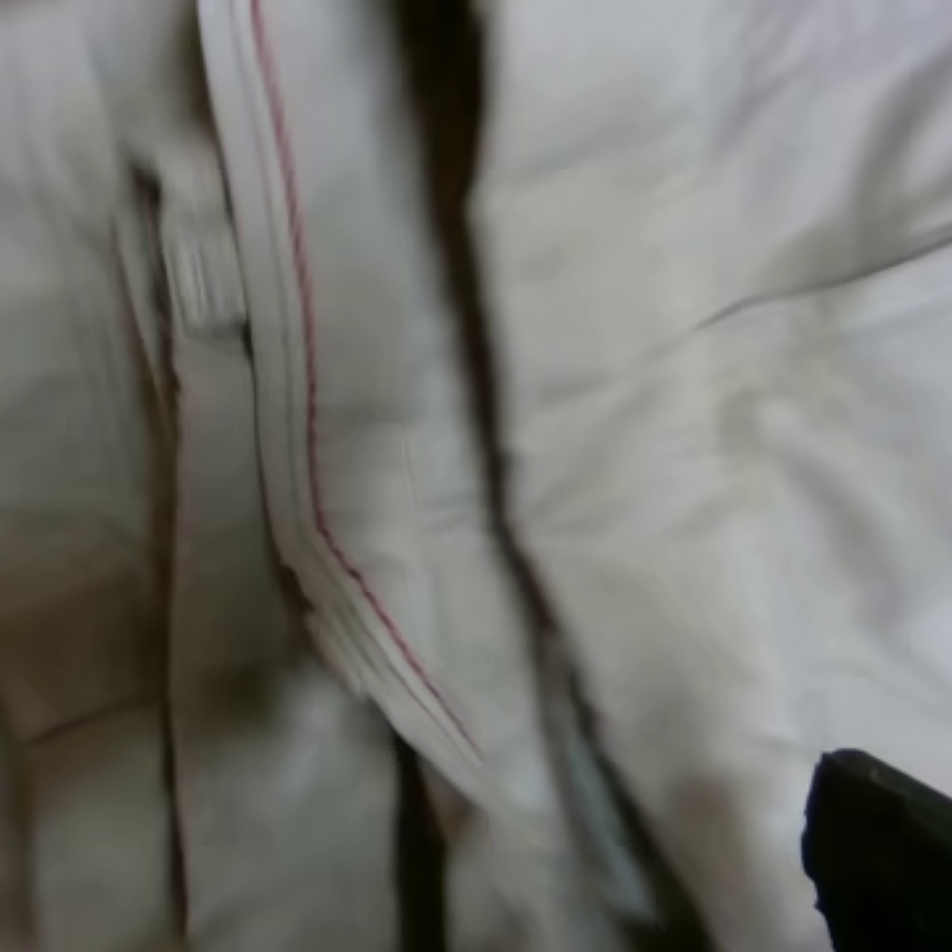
(1) I need the distance between the fingertips and the white fabric seen at x=863, y=215.
(A) 290 mm
(B) 167 mm
(C) 96 mm
(D) 503 mm
Solution: B
